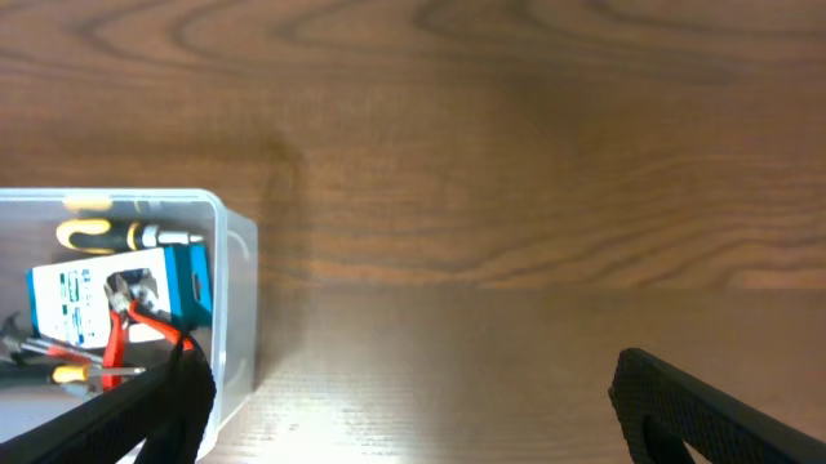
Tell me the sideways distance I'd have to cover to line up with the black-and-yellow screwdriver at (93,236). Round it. From here, 0.27 metres to the left.
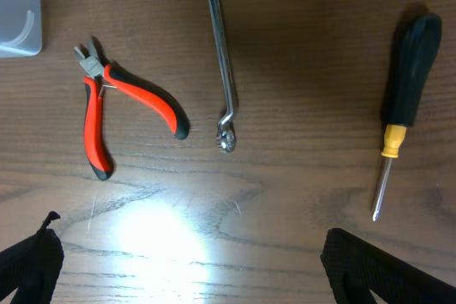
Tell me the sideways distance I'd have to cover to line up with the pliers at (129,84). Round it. From here, 0.05 metres to the left.
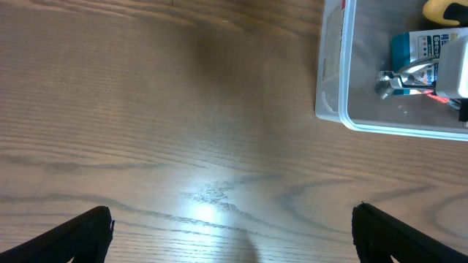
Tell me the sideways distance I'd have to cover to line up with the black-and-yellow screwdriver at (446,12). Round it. From here, 0.26 metres to the right.
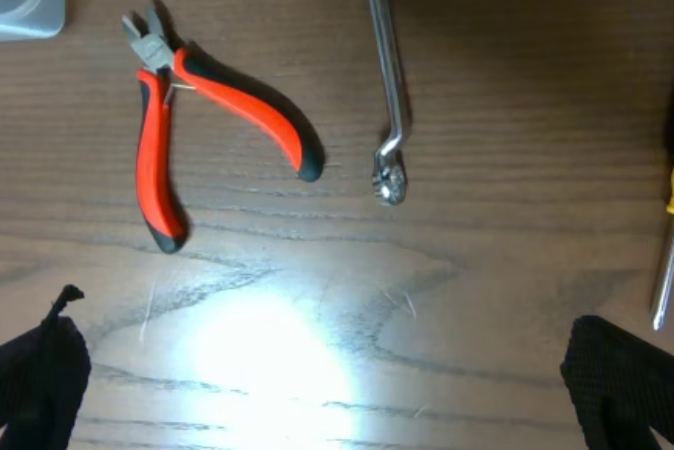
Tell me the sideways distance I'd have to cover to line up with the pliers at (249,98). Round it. From here, 0.03 metres to the left.
